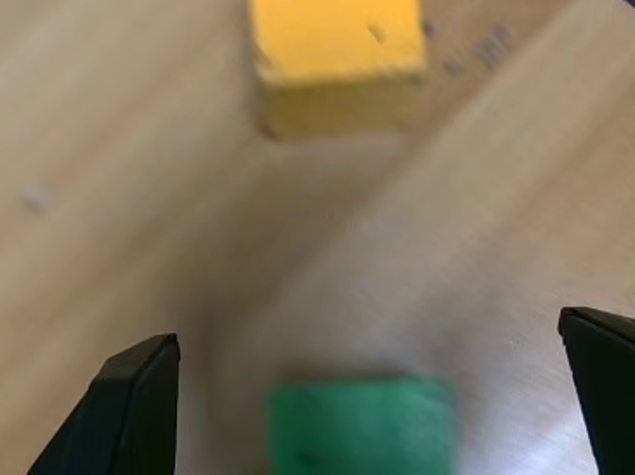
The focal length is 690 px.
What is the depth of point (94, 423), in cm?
9.2
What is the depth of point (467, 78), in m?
0.197
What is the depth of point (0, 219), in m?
0.198
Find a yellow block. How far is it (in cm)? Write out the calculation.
Location: (340, 52)
Opposite edges: (253, 38), (420, 21)
Size in pixels = √((420 - 253)² + (38 - 21)²) = 168 px
Actual size ≈ 3.9 cm
Depth = focal length · actual size / size in pixels = 690 · 3.9 / 168 = 16.0 cm
